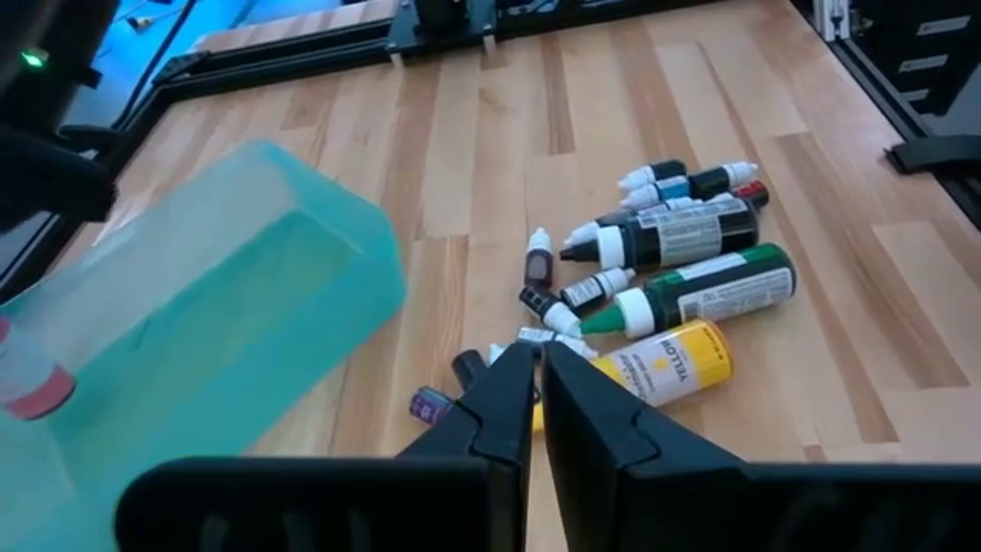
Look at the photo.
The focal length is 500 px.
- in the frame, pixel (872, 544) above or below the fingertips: below
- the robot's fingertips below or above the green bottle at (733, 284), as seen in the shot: below
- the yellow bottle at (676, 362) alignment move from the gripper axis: right 81 mm / down 68 mm
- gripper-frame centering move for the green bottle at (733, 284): right 120 mm / down 39 mm
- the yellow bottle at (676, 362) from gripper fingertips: 163 mm
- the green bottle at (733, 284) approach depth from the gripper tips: 158 mm
